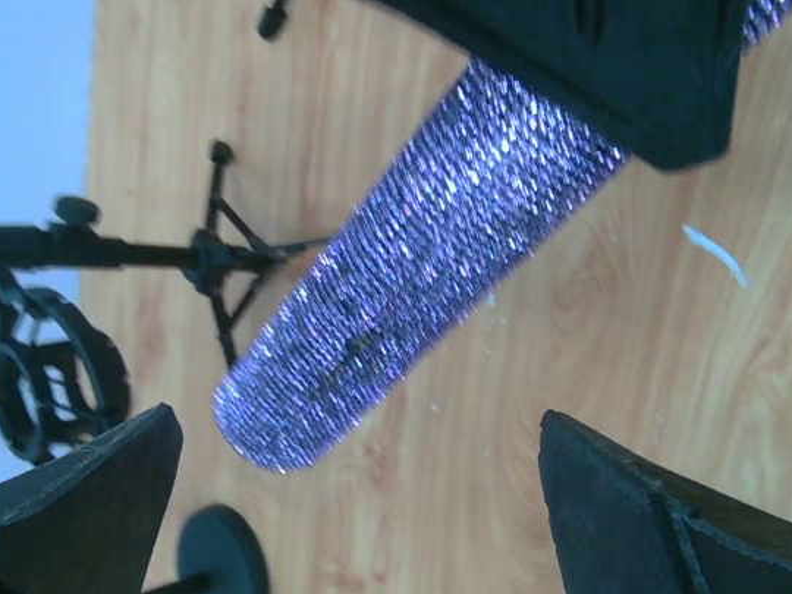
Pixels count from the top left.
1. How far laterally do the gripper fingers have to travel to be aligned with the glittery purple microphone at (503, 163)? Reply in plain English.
From here, 30 mm right.
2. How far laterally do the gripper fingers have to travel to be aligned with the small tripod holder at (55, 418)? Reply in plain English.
From here, 128 mm left.
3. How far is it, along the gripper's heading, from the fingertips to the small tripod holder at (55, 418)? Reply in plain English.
62 mm.
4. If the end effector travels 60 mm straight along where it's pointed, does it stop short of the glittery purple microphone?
no
